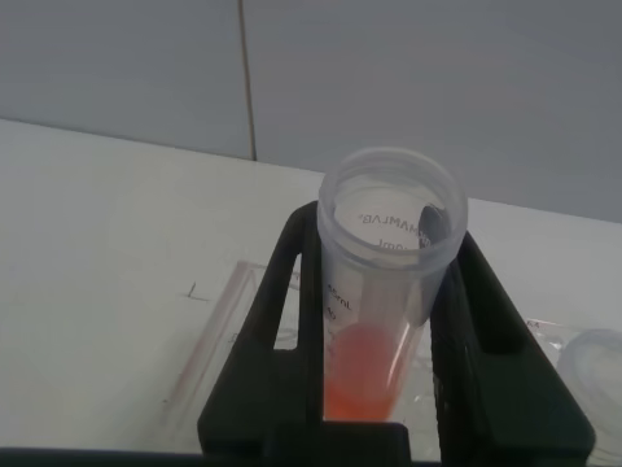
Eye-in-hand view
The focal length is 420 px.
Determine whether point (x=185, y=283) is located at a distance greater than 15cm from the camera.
yep
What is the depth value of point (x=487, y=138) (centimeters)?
It's 31.2cm away.
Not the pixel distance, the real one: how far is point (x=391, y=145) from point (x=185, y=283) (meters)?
Roughly 0.188m.
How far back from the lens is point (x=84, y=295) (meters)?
Roughly 0.275m.
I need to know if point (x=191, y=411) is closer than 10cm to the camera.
nope
